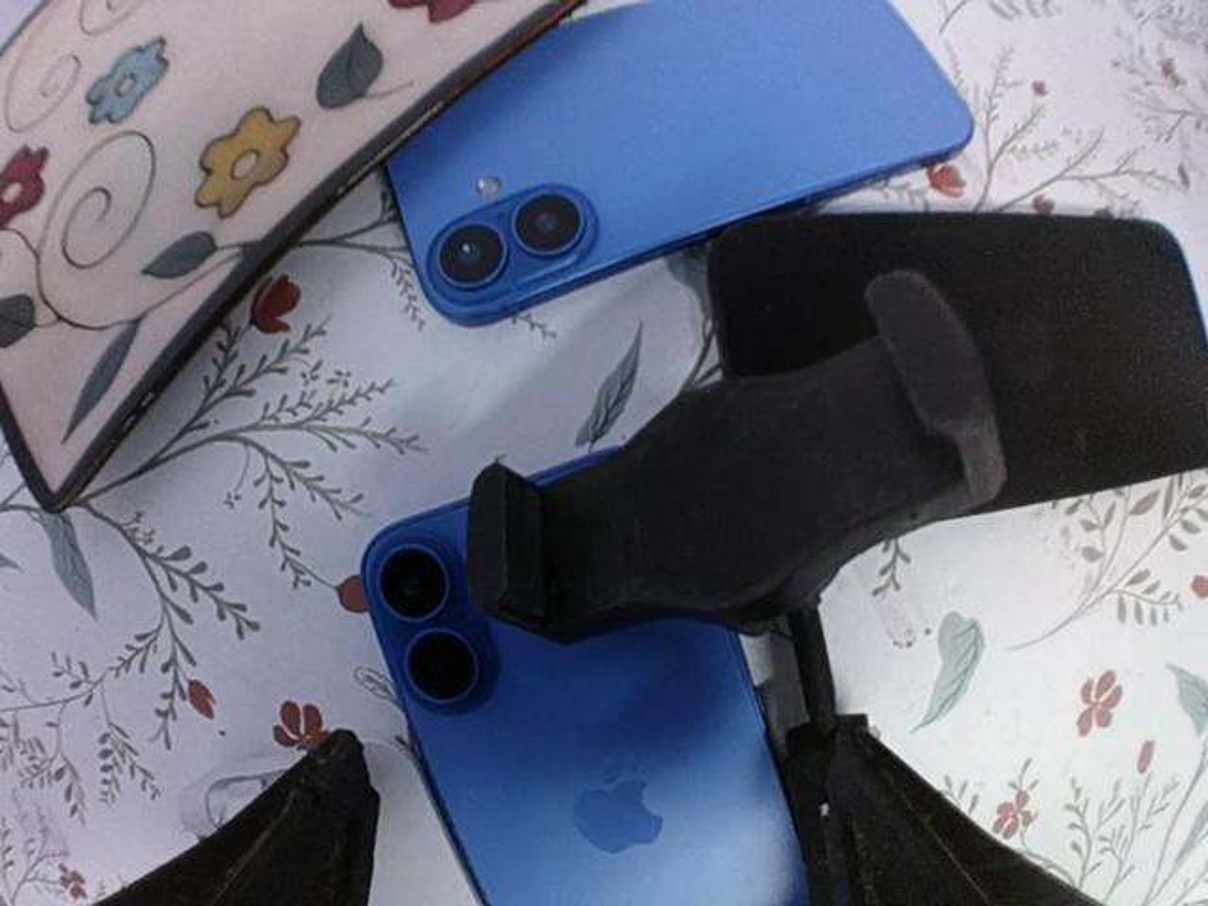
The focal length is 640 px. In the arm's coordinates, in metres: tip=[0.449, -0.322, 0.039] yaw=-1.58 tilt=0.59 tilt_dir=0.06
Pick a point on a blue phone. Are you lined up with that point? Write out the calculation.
Blue phone: at (601, 769)
Where the gripper would land: (608, 723)
Offset right in the picture ≈ -0.002 m
Offset up in the picture ≈ -0.010 m
Picture right, in the arm's axes = (cos(yaw), sin(yaw)) = (cos(-1.58), sin(-1.58)) = (-0.009, -1.000)
Picture up, in the arm's axes = (-sin(yaw), cos(yaw)) = (1.000, -0.009)
Move = offset right × picture right + offset up × picture up = -0.002 × (-0.009, -1.000) + (-0.010) × (1.000, -0.009) = (-0.010, 0.002) m
New position = tip + move = (0.449, -0.322) + (-0.010, 0.002) = (0.439, -0.320) m
Distance to move = √((-0.010)² + 0.002²) = 0.010 m
Lined up (within 0.02 m)? 0.010 < 0.02, so yes
